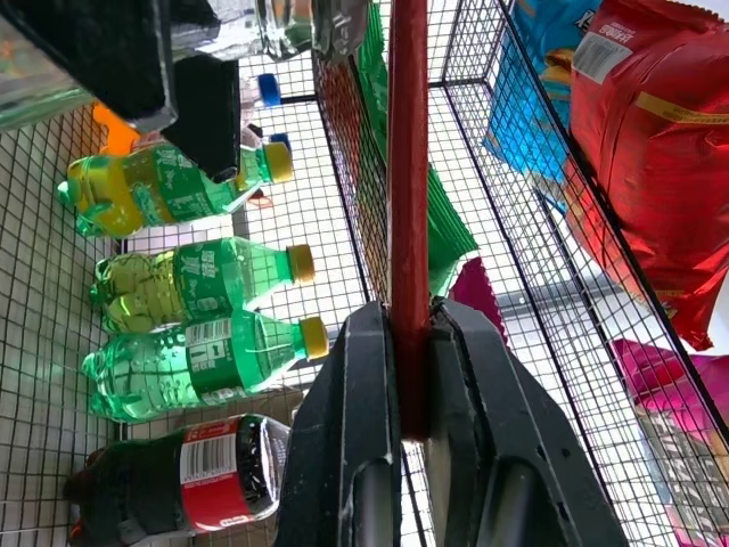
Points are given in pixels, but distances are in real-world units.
distance from point (161, 388) to point (150, 484) is roughly 59mm
Of point (93, 226) and point (403, 84), the more remote from the camera is point (93, 226).
The estimated depth of point (391, 405) from the camera is 66mm.
Point (92, 413) sits 286mm from the camera.
The camera depth at point (150, 484) is 243mm.
Measured from the camera, point (55, 280) is 275mm away.
